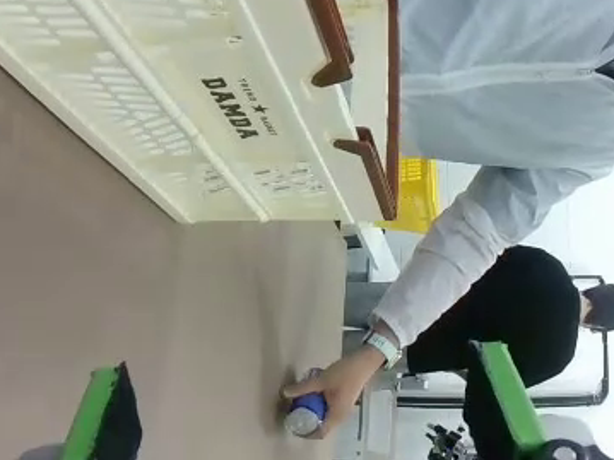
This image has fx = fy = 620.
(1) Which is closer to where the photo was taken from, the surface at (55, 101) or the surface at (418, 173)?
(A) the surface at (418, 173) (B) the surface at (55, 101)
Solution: (B) the surface at (55, 101)
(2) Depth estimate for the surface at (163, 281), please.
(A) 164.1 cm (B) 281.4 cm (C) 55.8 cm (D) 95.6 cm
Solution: (C) 55.8 cm
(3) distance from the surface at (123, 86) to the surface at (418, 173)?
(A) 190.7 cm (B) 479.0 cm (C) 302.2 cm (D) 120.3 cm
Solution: (D) 120.3 cm
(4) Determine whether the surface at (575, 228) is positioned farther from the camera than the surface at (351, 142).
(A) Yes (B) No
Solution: (A) Yes
